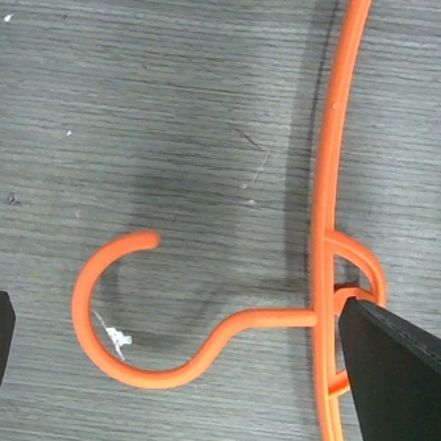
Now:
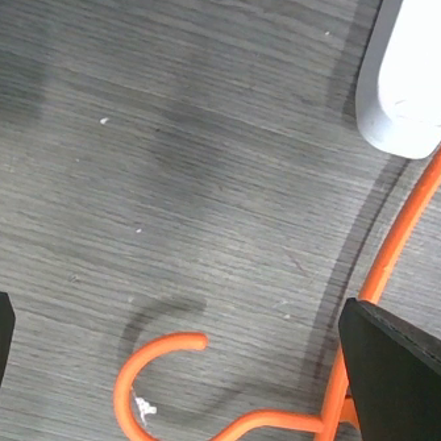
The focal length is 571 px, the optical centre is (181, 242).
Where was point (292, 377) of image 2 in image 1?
[275, 274]
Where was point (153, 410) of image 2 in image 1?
[128, 339]
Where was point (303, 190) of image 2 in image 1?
[235, 50]
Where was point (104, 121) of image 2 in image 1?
[8, 18]
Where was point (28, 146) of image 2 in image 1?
out of view
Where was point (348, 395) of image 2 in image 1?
[338, 286]
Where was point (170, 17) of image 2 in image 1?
out of view
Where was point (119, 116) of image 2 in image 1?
[22, 9]
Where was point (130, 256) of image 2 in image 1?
[66, 163]
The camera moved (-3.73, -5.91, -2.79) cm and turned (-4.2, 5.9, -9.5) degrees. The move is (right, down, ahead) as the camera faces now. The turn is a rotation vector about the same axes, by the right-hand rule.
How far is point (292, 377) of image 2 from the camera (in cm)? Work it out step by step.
Same point in image 1: (275, 274)
Lens distortion: small
Without the rotation = (275, 274) rotated by (4.2, -5.9, 9.5) degrees = (212, 242)
Disparity in y = 242 - 377 = -135 px
Pixels from centre = 242 - 242 = 0 px
Depth = (focal length * move down - pixels from centre * move ahead) / disparity = (571 * (-5.91) - 0 * (-2.79)) / (-135) = (-3374.61 - 0) / (-135) = -3374.61 / (-135) = 25.0 cm
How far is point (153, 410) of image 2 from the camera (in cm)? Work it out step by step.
Same point in image 1: (128, 339)
Lens distortion: small
Without the rotation = (128, 339) rotated by (4.2, -5.9, 9.5) degrees = (57, 283)
Disparity in y = 283 - 410 = -127 px
Pixels from centre = 283 - 242 = 41 px
Depth = (focal length * move down - pixels from centre * move ahead) / disparity = (571 * (-5.91) - 41 * (-2.79)) / (-127) = (-3374.61 - (-114.39)) / (-127) = -3260.22 / (-127) = 25.7 cm
